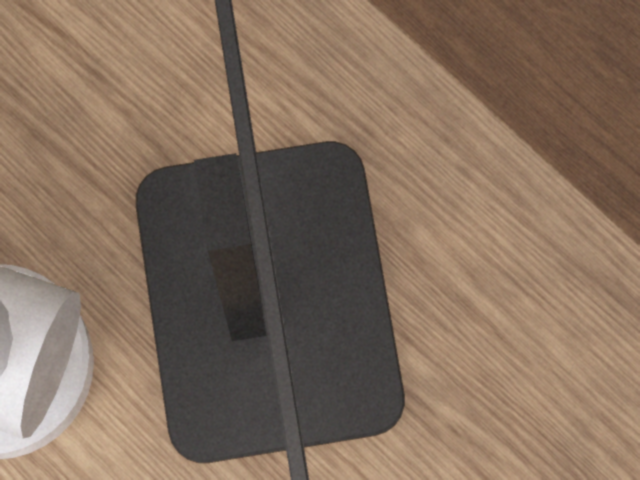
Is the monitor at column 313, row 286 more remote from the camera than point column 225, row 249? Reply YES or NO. YES
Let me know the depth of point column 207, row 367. 4.2 ft
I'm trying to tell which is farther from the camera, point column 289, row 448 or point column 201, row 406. point column 201, row 406
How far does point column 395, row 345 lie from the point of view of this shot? 4.3 ft
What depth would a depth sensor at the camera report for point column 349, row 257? 4.3 ft
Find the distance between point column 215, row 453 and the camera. 4.2 ft
